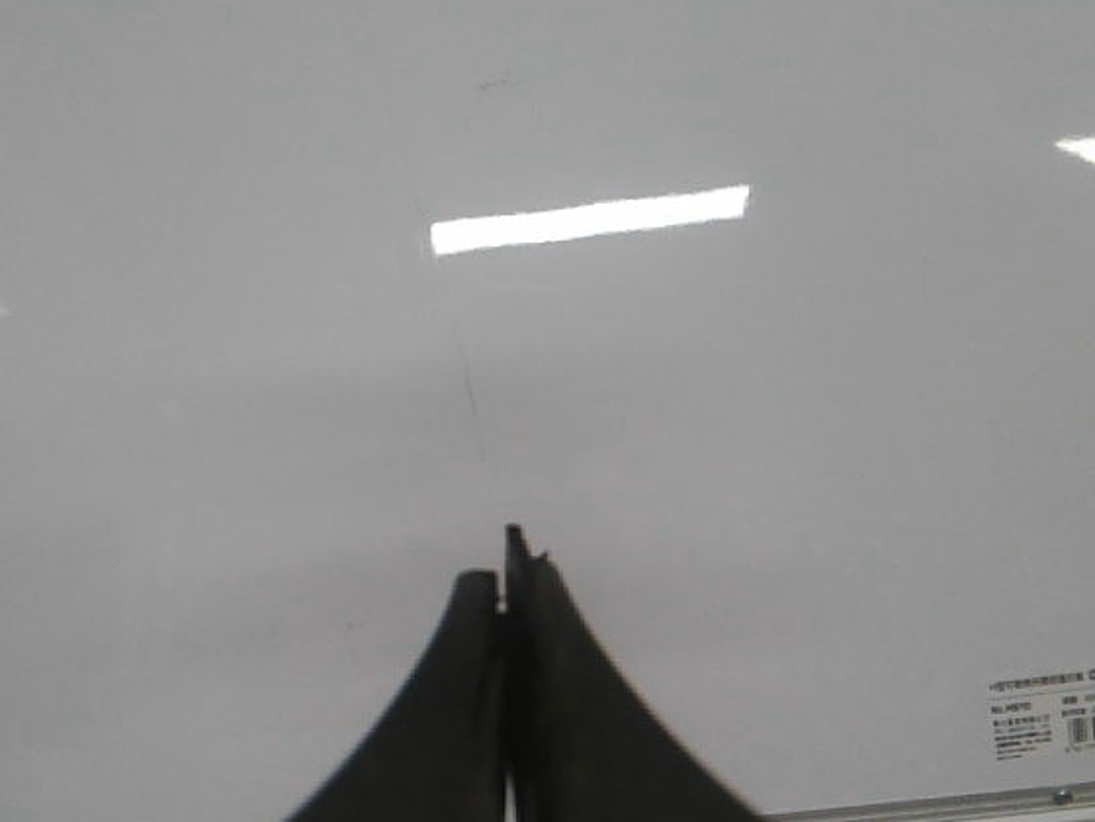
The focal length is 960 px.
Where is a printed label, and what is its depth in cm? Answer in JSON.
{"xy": [1052, 719], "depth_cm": 31.3}
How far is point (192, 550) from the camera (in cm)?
31.8
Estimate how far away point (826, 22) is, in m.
0.30
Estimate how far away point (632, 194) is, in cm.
30.3
